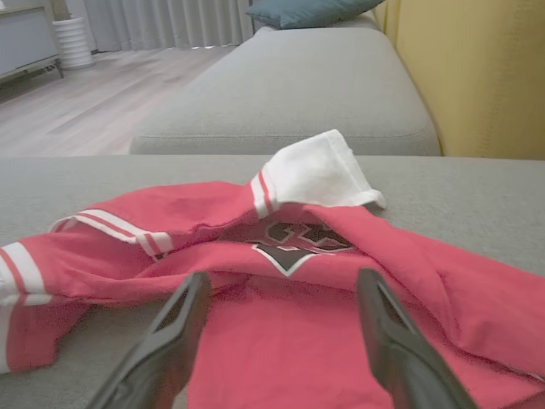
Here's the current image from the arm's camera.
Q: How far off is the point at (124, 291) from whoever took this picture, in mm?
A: Somewhere near 202 mm.
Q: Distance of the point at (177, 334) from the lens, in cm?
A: Roughly 8.0 cm from the viewpoint.
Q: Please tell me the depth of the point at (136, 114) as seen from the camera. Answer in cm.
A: It's roughly 197.3 cm from the lens.
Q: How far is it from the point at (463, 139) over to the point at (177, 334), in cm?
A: 59.1 cm or so.
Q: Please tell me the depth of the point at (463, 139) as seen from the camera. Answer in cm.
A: About 56.5 cm from the camera.
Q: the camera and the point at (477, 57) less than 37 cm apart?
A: no
